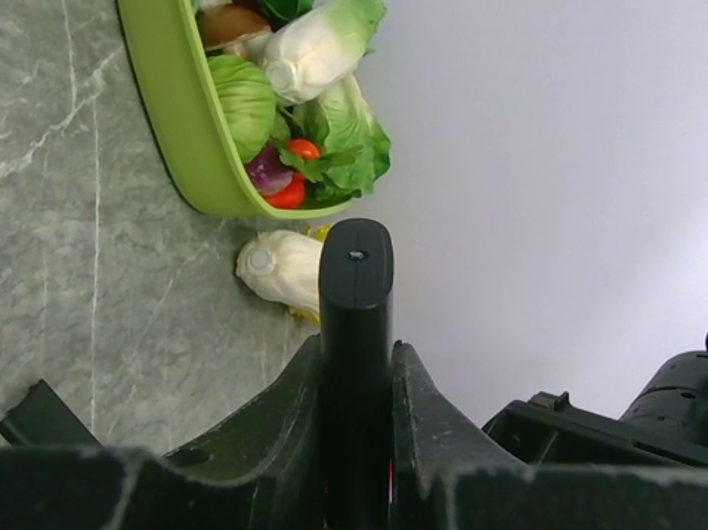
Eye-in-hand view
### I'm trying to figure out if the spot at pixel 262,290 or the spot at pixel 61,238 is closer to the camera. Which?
Of the spot at pixel 61,238 and the spot at pixel 262,290, the one nearer the lens is the spot at pixel 61,238.

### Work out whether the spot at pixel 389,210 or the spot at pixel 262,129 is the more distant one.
In terms of distance to the camera, between the spot at pixel 389,210 and the spot at pixel 262,129 the larger belongs to the spot at pixel 389,210.

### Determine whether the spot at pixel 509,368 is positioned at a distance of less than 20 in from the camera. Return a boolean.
false

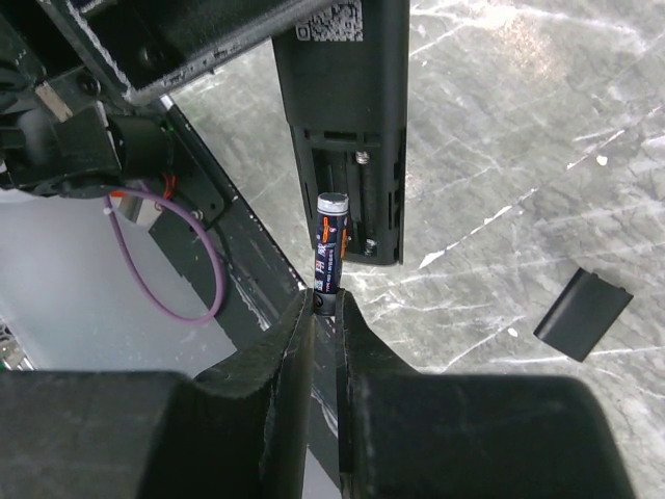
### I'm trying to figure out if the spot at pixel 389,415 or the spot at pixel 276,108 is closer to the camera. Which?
Of the spot at pixel 276,108 and the spot at pixel 389,415, the one nearer the lens is the spot at pixel 389,415.

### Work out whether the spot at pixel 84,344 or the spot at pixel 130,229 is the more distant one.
In terms of distance to the camera, between the spot at pixel 84,344 and the spot at pixel 130,229 the larger belongs to the spot at pixel 84,344.

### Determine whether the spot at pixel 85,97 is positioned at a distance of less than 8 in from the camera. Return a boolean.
true

